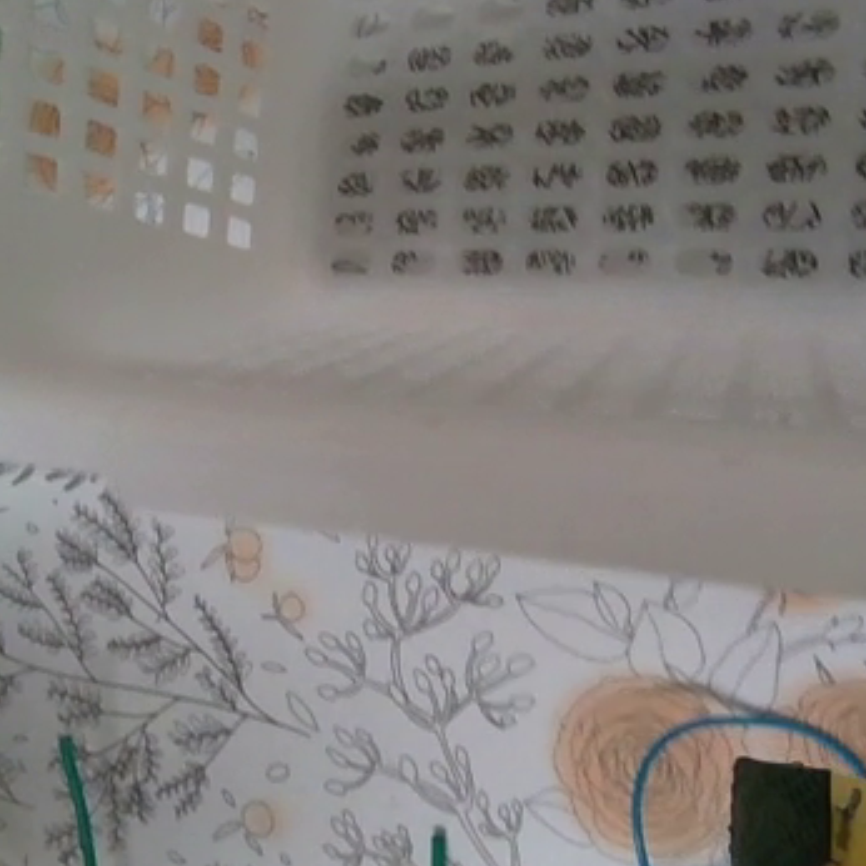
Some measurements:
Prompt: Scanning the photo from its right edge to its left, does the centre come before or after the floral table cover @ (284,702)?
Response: before

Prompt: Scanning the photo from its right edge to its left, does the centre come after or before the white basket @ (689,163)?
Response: after

